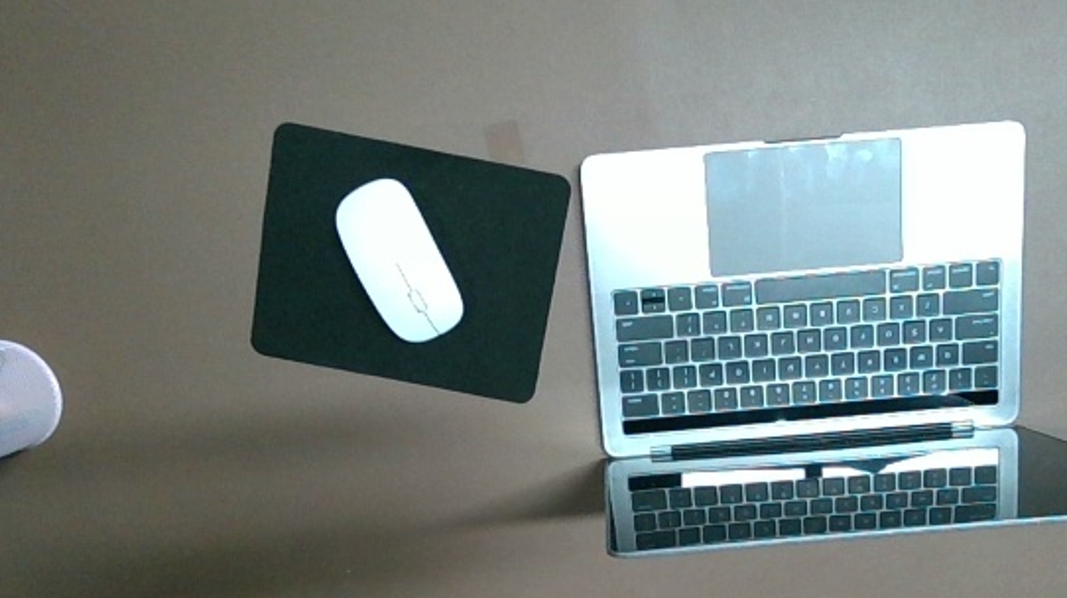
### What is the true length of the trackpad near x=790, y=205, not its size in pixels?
133 mm.

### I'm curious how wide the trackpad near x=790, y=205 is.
85 mm.

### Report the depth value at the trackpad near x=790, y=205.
522 mm.

